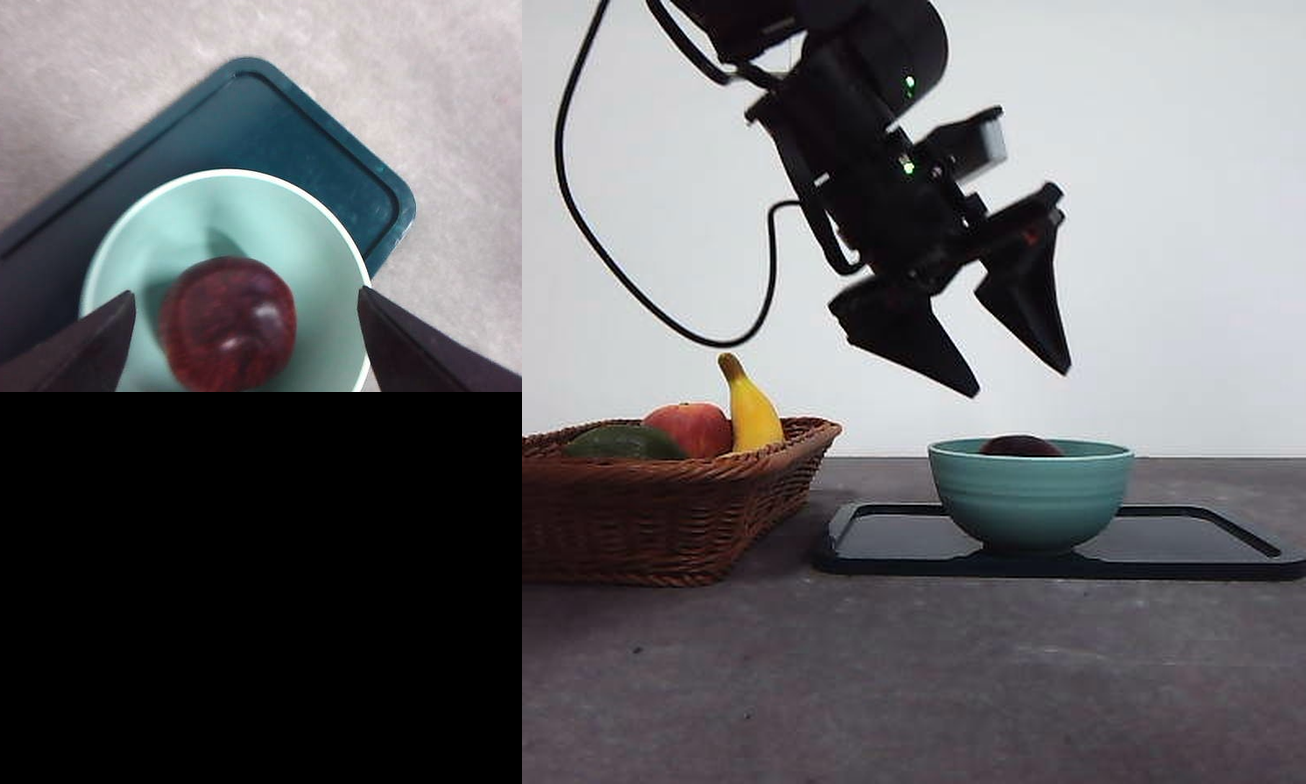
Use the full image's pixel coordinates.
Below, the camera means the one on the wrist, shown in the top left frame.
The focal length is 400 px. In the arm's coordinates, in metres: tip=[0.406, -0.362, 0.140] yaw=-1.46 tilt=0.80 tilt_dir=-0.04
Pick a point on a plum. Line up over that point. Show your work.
Plum: at (229, 326)
Spot straight below the gripper: (235, 321)
Gap right in the image: about -0.002 m
Gap up in the image: about -0.002 m
Image right, in the arm's axes = (cos(yaw), sin(yaw)) = (cos(-1.46), sin(-1.46)) = (0.111, -0.994)
Image up, in the arm's axes = (-sin(yaw), cos(yaw)) = (0.994, 0.111)
Move = gap right * image right + gap up * image up = -0.002 * (0.111, -0.994) + (-0.002) * (0.994, 0.111) = (-0.002, 0.002) m
New position = tip + move = (0.406, -0.362) + (-0.002, 0.002) = (0.404, -0.360) m
Length of the move = sqrt((-0.002)^2 + 0.002^2) = 0.003 m
Lined up already (within 0.02 m)? 0.003 < 0.02, so yes
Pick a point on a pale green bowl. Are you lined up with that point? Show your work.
Pale green bowl: at (312, 221)
Spot straight below the gripper: (235, 321)
Gap right in the image: about 0.039 m
Gap up in the image: about 0.049 m
Image right, in the arm's axes = (cos(yaw), sin(yaw)) = (cos(-1.46), sin(-1.46)) = (0.111, -0.994)
Image up, in the arm's axes = (-sin(yaw), cos(yaw)) = (0.994, 0.111)
Move = gap right * image right + gap up * image up = 0.039 * (0.111, -0.994) + 0.049 * (0.994, 0.111) = (0.053, -0.033) m
New position = tip + move = (0.406, -0.362) + (0.053, -0.033) = (0.459, -0.395) m
Length of the move = sqrt(0.053^2 + (-0.033)^2) = 0.062 m
Lined up (within 0.02 m)? 0.062 >= 0.02, so no
